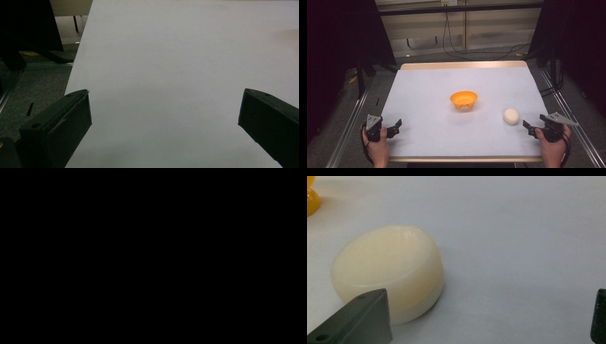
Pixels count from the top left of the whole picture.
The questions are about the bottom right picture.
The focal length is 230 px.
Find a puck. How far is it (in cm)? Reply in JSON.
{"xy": [388, 272], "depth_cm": 12.9}
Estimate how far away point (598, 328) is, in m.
0.088
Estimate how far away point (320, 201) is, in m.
0.273
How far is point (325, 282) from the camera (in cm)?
17.9
